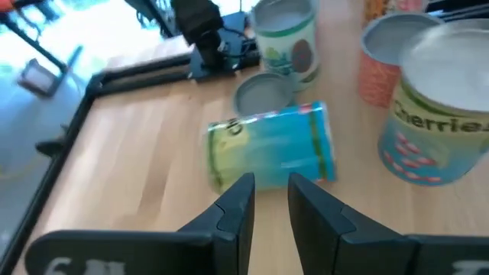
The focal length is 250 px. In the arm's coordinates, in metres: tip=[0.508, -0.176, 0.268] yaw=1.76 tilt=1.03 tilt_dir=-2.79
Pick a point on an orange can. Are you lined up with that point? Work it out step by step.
Orange can: pixel (381, 61)
Going straight down, the gripper lands: below the image
Gap right in the image ≈ 0.092 m
Gap up in the image ≈ 0.125 m
Image right, in the arm's axes = (cos(yaw), sin(yaw)) = (cos(1.76), sin(1.76)) = (-0.188, 0.982)
Image up, in the arm's axes = (-sin(yaw), cos(yaw)) = (-0.982, -0.188)
Move = gap right × image right + gap up × image up = 0.092 × (-0.188, 0.982) + 0.125 × (-0.982, -0.188) = (-0.140, 0.067) m
Target = tip + move = (0.508, -0.176) + (-0.140, 0.067) = (0.368, -0.109) m
Distance to move = √((-0.140)² + 0.067²) = 0.155 m
Lined up (within 0.02 m)? 0.155 ≥ 0.02, so no
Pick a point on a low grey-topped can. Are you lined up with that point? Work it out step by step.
Low grey-topped can: pixel (263, 95)
Going straight down, the gripper lands: below the image
Gap right in the image ≈ -0.014 m
Gap up in the image ≈ 0.150 m
Image right, in the arm's axes = (cos(yaw), sin(yaw)) = (cos(1.76), sin(1.76)) = (-0.188, 0.982)
Image up, in the arm's axes = (-sin(yaw), cos(yaw)) = (-0.982, -0.188)
Move = gap right × image right + gap up × image up = -0.014 × (-0.188, 0.982) + 0.150 × (-0.982, -0.188) = (-0.145, -0.042) m
Target = tip + move = (0.508, -0.176) + (-0.145, -0.042) = (0.363, -0.218) m
Distance to move = √((-0.145)² + (-0.042)²) = 0.151 m
Lined up (within 0.02 m)? 0.151 ≥ 0.02, so no
